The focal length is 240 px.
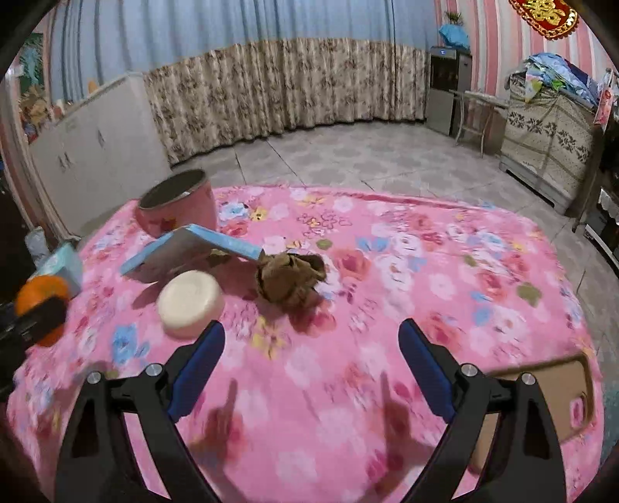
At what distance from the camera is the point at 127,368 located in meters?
0.135

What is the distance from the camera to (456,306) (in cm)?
15.8

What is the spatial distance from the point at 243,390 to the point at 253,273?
0.100 m

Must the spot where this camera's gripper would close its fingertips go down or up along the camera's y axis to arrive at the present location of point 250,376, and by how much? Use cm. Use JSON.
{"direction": "down", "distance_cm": 4.3}

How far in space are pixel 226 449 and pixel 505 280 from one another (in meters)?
0.259

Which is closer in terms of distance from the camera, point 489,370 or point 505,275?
point 489,370

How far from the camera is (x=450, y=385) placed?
0.201 feet

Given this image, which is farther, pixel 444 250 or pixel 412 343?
pixel 444 250

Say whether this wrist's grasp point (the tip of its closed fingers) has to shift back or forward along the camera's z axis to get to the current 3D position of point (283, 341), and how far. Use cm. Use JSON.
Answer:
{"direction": "forward", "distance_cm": 2.6}

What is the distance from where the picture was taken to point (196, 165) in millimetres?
1728

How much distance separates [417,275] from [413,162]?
155.7 cm

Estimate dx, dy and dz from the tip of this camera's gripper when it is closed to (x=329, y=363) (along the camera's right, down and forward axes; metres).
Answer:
(0.011, 0.033, 0.012)

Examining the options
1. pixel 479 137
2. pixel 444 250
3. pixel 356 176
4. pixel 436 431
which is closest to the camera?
pixel 436 431

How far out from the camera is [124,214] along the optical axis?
0.318m

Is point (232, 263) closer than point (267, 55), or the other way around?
point (232, 263)

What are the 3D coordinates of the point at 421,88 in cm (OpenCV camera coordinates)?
(124.4, -185.3, 198.2)

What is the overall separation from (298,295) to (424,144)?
2.120 metres

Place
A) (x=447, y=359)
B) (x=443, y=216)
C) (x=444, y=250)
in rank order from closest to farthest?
(x=447, y=359), (x=444, y=250), (x=443, y=216)

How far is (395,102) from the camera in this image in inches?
82.18

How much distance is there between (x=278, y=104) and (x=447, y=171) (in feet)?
4.996

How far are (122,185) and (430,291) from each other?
5.853 feet

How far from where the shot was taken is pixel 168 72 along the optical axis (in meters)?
1.234

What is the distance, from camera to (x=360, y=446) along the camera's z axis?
3.95 inches

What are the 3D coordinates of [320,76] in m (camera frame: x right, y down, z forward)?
(0.101, -1.648, 1.764)

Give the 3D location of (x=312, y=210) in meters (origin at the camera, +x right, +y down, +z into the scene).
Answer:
(0.003, -0.048, 0.257)

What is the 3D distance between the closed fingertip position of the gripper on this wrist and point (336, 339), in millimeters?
36

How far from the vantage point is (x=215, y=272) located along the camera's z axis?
8.08 inches
